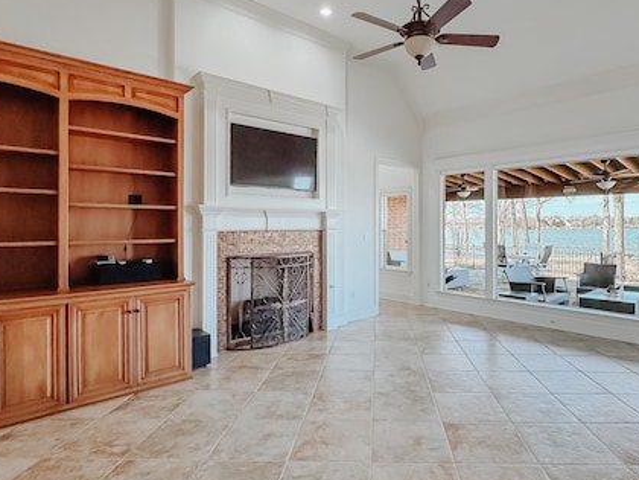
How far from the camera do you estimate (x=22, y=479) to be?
8.84ft

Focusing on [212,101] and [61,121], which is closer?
[61,121]

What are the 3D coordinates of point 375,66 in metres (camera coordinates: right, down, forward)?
(0.93, -2.82, 6.47)

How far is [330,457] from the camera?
8.88 ft

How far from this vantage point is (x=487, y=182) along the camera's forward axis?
21.1 feet

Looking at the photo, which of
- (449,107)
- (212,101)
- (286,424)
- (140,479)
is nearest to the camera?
(140,479)

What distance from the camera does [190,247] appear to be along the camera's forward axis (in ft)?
15.8

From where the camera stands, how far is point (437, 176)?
7.14 meters

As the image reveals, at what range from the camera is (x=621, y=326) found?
4.93 metres

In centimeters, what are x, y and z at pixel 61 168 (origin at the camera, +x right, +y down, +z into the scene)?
(-210, -60, 365)

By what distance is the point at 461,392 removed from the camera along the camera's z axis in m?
3.62

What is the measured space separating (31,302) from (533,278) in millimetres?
6364

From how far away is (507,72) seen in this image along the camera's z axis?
5581 millimetres

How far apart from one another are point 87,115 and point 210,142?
3.83 ft

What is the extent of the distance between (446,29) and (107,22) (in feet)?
13.1

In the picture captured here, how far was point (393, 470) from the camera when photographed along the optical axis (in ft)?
8.29

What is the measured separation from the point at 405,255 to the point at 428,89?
3.13 meters

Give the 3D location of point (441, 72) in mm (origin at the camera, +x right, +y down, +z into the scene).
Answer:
(1955, -2643, 6159)

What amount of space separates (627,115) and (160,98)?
5541 millimetres

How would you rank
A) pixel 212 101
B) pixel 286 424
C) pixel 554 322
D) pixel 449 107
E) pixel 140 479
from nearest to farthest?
pixel 140 479 → pixel 286 424 → pixel 212 101 → pixel 554 322 → pixel 449 107

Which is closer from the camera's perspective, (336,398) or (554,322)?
(336,398)

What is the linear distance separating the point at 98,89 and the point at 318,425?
3390mm

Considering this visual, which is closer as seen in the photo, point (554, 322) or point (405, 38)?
point (405, 38)
